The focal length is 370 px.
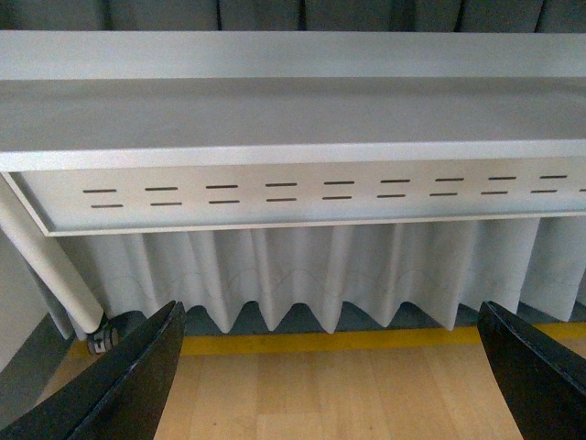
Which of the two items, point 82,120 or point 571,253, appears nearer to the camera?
point 82,120

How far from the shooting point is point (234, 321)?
810 mm

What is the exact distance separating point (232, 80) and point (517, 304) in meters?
0.692

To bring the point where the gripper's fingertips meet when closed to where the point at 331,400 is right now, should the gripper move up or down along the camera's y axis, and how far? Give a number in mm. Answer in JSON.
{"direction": "down", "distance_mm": 314}

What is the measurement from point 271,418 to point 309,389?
0.093 metres

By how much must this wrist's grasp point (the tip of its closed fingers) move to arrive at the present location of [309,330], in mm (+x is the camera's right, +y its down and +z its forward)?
(29, 224, 752)

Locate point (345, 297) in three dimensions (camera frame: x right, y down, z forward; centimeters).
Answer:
(12.2, 16.6, 84.2)

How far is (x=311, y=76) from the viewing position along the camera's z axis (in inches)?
18.35

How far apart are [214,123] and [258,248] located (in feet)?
1.082

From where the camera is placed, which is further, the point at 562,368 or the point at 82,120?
the point at 82,120

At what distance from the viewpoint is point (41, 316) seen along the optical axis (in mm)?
701

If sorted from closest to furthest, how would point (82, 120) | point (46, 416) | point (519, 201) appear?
point (46, 416), point (82, 120), point (519, 201)

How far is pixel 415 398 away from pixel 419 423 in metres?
0.047

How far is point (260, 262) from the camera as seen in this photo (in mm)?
705

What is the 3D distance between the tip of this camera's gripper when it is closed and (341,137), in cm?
31.9

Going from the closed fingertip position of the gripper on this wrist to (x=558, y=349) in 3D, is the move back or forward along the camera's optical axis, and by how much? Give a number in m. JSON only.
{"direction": "back", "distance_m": 0.024}

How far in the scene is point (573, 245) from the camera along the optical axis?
0.701 metres

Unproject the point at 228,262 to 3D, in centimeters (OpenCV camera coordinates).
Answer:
(-13.0, 7.5, 74.0)

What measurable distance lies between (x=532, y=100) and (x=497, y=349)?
0.527 meters

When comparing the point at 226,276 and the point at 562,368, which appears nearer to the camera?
the point at 562,368

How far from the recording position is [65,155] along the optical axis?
0.373m

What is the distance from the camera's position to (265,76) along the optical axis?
460 mm

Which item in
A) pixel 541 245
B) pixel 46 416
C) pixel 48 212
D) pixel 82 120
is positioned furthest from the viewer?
pixel 541 245

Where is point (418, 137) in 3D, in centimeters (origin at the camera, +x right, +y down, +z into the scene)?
(13.8, -9.6, 40.0)

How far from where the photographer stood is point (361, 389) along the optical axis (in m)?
0.718

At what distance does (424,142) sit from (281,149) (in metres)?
0.155

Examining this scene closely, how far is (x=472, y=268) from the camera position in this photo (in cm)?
76.2
